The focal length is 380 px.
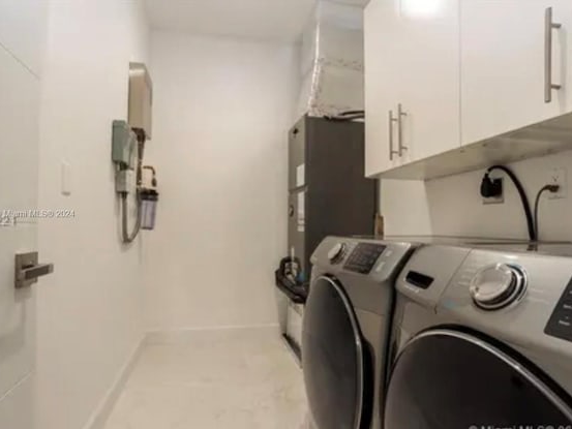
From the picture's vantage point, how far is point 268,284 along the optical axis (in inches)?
131

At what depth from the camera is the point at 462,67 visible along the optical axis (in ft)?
3.56

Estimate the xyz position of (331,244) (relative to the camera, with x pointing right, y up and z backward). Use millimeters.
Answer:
(147, -97, -1248)

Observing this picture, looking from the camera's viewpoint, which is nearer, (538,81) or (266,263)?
(538,81)

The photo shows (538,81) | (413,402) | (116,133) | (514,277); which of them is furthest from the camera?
(116,133)

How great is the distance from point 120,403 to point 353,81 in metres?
2.54

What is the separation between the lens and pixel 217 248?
3.26 meters

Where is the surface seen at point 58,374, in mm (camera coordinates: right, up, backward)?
(-791, -557, -1321)

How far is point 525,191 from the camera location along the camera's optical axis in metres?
1.33

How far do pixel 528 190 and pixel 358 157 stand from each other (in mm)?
1484

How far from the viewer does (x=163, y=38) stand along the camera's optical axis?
3.18 meters

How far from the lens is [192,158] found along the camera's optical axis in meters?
3.22

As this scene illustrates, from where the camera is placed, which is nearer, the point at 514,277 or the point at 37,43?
the point at 514,277

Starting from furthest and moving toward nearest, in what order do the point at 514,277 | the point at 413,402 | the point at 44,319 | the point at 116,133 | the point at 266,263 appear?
1. the point at 266,263
2. the point at 116,133
3. the point at 44,319
4. the point at 413,402
5. the point at 514,277

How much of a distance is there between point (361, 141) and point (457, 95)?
164 centimetres

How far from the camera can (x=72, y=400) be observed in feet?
4.77

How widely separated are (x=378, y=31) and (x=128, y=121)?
1579 millimetres

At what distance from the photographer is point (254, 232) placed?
131 inches

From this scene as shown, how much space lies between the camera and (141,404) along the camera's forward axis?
6.76ft

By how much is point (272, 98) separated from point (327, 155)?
0.99 metres

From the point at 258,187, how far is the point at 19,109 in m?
2.57

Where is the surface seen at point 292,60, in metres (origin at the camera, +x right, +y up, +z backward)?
(0.05, 1.36, -3.40)

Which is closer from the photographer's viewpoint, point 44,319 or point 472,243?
point 472,243
